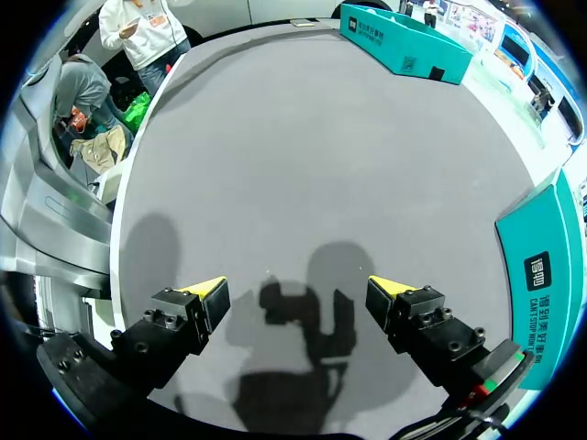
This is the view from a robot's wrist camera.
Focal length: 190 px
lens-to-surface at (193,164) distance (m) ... 0.264
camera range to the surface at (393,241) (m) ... 0.202
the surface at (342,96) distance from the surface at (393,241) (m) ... 0.266
